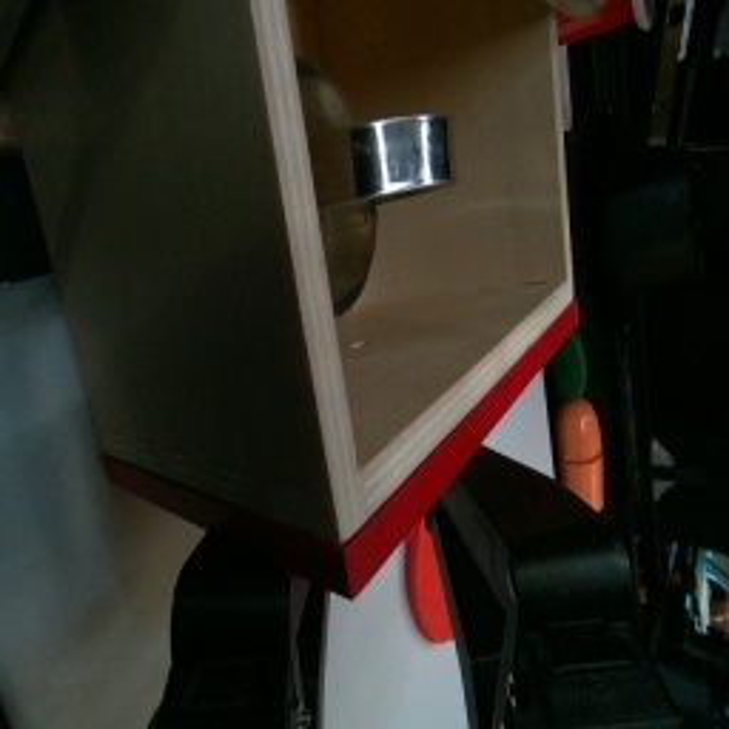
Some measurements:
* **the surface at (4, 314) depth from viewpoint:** 8.9 cm
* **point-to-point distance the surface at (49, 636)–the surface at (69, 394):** 3.9 cm
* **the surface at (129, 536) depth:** 10.6 cm
